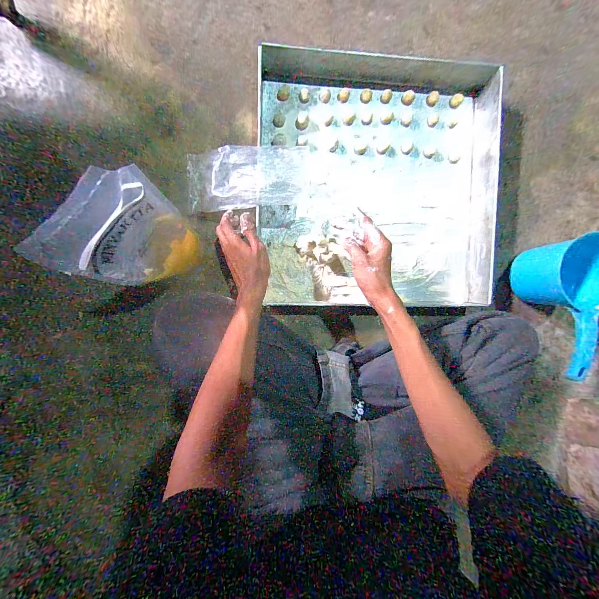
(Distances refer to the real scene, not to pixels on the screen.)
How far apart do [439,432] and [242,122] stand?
61.0 centimetres

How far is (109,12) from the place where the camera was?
0.476 m

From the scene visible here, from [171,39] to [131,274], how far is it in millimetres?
450

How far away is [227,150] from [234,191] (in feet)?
0.224

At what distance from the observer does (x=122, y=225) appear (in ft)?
1.054

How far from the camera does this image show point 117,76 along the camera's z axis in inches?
19.08

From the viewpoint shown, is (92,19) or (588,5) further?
(588,5)

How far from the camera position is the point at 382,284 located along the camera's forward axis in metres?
0.383

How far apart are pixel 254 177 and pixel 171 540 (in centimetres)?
51.0

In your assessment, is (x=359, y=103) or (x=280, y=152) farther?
(x=359, y=103)

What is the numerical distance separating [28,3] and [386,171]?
693 mm

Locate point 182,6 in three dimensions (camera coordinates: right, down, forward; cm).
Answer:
(-21.3, -53.0, 48.2)

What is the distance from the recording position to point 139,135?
0.493 meters

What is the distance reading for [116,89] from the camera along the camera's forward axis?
1.600ft

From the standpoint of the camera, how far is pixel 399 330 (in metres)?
0.378

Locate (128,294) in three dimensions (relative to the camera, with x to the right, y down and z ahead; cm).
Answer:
(-25.2, -0.8, 39.3)

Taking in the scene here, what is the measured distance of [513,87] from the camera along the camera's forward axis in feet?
1.768

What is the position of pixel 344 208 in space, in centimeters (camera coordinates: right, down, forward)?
(9.0, -18.4, 54.0)

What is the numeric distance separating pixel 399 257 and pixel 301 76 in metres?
0.402

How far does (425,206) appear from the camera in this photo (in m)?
0.547

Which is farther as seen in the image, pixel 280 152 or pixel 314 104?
pixel 314 104
